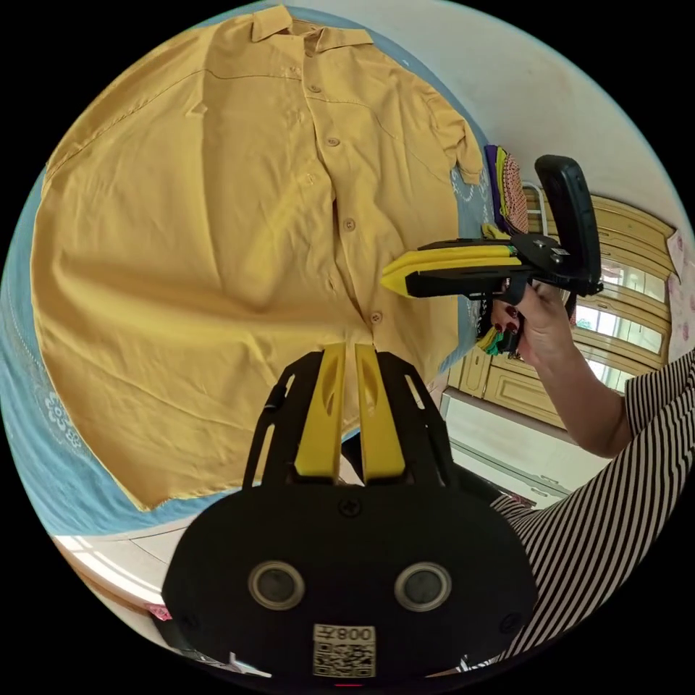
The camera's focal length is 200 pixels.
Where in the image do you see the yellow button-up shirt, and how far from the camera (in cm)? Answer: <217, 239>, 11 centimeters
